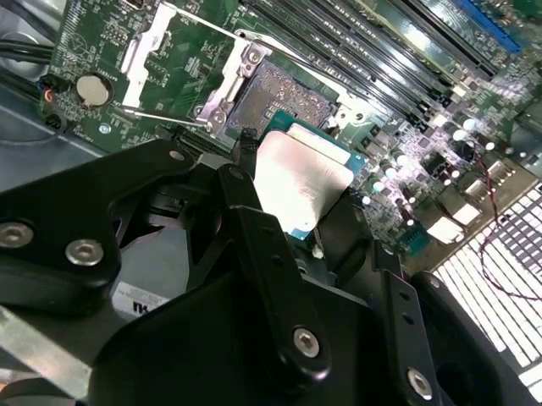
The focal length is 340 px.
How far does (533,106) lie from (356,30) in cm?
13.5

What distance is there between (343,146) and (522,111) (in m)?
0.17

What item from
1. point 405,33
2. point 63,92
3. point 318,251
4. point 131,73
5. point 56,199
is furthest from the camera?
point 318,251

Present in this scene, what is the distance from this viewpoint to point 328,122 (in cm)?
23.2

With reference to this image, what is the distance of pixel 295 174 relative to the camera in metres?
0.14

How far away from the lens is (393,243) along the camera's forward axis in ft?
0.96

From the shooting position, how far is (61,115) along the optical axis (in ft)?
0.72

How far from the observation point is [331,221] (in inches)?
5.93

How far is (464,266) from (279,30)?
20.6cm

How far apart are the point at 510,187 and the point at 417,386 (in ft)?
0.74

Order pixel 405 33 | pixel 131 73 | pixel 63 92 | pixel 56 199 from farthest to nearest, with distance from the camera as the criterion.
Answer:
pixel 63 92
pixel 405 33
pixel 131 73
pixel 56 199

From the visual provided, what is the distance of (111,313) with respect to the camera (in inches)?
2.51

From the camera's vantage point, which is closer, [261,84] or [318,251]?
[261,84]

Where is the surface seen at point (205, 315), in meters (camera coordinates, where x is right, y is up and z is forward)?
(-0.013, -0.022, 0.066)

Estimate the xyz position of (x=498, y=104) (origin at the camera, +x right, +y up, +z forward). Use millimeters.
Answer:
(157, 67, 229)

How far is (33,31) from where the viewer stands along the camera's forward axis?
21.7 centimetres

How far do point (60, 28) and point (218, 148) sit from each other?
0.12 meters

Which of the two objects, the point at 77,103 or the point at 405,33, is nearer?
the point at 405,33

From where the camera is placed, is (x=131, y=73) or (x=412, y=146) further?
(x=412, y=146)

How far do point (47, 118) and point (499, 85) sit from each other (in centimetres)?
30.4

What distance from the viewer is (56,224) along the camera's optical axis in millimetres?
63

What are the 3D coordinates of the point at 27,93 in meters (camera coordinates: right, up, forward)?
(-0.172, 0.077, 0.236)

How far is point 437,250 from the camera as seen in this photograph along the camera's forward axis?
26.7 cm
